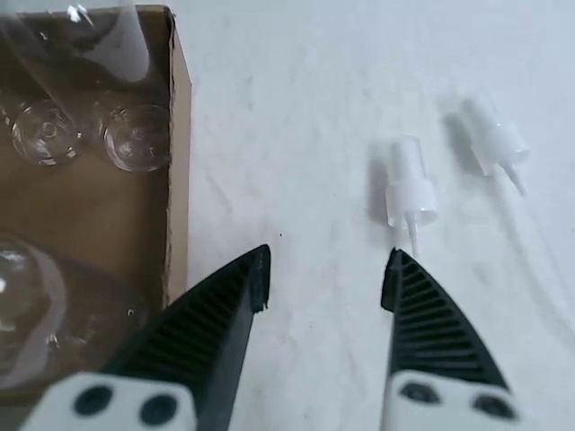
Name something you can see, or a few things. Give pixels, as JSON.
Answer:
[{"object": "box wall", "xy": [178, 179]}]

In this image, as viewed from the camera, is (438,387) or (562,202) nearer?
(438,387)

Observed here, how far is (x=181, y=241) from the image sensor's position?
0.17 metres

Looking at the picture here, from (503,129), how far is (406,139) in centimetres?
4.8

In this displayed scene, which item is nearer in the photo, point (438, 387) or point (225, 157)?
point (438, 387)

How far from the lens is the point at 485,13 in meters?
0.25

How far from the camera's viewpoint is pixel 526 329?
7.19 inches

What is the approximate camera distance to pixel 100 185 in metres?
0.20

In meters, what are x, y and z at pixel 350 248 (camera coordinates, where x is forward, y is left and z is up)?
(0.193, -0.026, -0.016)

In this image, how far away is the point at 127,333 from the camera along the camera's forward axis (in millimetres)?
173

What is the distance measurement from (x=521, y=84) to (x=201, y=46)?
0.18m

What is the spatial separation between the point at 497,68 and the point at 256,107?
0.14 m

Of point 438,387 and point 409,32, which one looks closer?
point 438,387

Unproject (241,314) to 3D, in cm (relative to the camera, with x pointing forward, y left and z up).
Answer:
(10.8, 1.5, -2.6)

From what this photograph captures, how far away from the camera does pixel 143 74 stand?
155mm

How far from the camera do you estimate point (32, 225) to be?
0.19 metres

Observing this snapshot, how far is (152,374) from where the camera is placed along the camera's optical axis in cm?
8.2

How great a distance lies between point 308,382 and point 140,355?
0.10m
